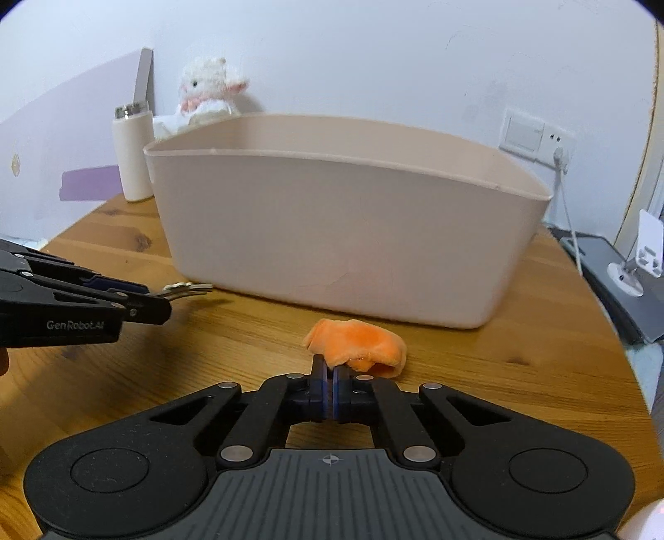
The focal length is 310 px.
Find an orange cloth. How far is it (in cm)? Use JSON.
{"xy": [369, 349], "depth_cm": 13.2}
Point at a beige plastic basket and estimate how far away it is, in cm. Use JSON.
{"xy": [342, 214], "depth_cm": 16.5}
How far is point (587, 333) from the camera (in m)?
0.227
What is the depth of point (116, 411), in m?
0.149
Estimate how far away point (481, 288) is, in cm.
18.5
